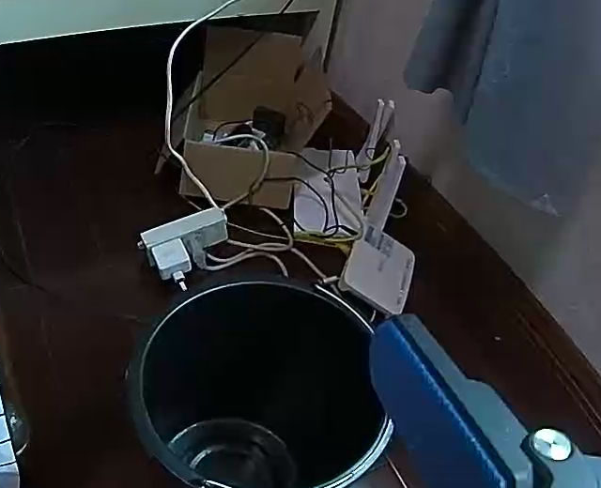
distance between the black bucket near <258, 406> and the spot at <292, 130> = 54.8 centimeters.
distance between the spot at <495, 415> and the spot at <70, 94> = 125.1 centimeters.
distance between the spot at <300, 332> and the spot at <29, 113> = 82.4 centimeters.
